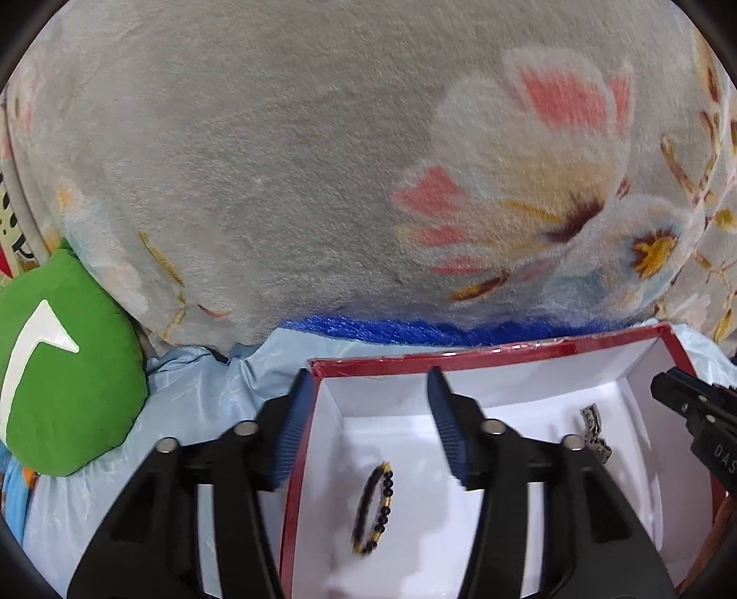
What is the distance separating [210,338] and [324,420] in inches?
7.89

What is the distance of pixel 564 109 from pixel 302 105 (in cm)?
15.4

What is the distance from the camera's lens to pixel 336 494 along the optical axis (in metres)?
0.188

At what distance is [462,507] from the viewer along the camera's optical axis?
0.552ft

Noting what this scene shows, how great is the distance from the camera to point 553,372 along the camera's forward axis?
0.189 m

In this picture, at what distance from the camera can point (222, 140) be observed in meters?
0.144

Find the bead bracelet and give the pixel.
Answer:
[374,509]

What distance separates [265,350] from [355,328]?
9.3 cm

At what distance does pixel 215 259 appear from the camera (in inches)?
8.49

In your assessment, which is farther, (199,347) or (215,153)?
(199,347)

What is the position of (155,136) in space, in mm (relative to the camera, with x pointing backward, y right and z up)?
(-132, -149, 114)

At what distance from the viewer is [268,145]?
5.88 inches

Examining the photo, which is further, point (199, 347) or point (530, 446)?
point (199, 347)

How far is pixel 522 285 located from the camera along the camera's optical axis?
224 millimetres

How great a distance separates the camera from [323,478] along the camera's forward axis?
0.171 metres

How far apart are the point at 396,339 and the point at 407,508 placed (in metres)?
0.155

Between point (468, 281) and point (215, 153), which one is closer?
point (215, 153)

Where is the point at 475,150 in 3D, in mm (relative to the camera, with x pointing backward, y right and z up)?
(-142, 63, 87)
